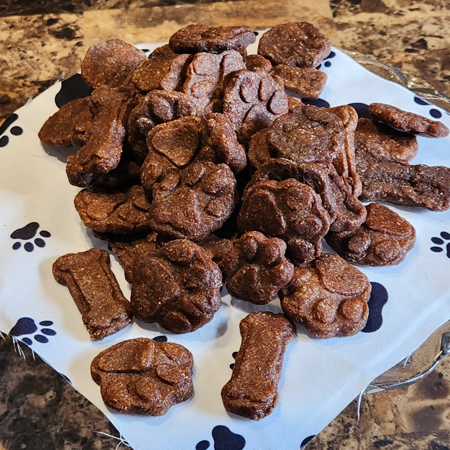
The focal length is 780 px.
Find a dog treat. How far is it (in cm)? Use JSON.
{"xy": [321, 186], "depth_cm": 35.5}
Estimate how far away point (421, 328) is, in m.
0.364
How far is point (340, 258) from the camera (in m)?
0.375
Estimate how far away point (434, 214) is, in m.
0.400
